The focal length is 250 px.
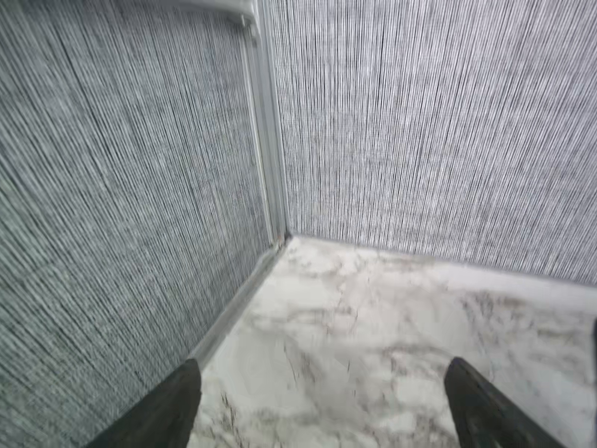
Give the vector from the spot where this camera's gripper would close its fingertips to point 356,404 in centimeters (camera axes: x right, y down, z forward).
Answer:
(5.9, 14.0, 18.5)

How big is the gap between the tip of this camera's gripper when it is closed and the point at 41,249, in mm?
270

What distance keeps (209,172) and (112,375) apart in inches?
10.56

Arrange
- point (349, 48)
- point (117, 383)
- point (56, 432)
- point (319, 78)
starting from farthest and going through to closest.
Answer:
point (319, 78)
point (349, 48)
point (117, 383)
point (56, 432)

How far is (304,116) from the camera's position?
485 millimetres

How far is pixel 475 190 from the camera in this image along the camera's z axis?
42.6cm

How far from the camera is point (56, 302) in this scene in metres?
0.249

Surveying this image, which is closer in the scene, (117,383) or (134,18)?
(134,18)

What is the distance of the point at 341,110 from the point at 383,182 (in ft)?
0.495

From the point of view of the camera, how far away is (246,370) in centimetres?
32.5

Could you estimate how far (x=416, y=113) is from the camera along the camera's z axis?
1.346 ft

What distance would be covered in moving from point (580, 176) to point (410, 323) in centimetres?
34.9

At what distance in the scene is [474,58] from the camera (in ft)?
1.145

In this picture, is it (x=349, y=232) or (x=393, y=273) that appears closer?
(x=393, y=273)

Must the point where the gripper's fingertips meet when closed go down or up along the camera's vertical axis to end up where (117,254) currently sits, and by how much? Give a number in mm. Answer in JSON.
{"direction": "up", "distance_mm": 22}

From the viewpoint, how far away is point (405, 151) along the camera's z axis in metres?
0.444

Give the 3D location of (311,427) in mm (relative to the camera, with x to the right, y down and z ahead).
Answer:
(15, 206, 265)

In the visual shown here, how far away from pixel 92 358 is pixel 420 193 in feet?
1.720

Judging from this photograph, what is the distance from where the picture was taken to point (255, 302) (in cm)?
41.6

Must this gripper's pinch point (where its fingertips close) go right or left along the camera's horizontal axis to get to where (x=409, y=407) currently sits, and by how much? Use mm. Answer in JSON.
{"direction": "right", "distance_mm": 119}

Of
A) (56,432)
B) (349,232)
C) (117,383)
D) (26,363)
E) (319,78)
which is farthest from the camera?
(349,232)

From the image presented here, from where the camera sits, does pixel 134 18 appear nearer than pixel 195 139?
Yes

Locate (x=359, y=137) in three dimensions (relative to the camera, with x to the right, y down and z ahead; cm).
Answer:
(11.7, -15.1, 46.4)

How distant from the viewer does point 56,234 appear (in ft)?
0.799

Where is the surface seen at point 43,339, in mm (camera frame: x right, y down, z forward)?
(-226, 97, 244)

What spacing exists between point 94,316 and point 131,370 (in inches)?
3.62

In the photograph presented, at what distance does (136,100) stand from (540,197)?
0.599 metres
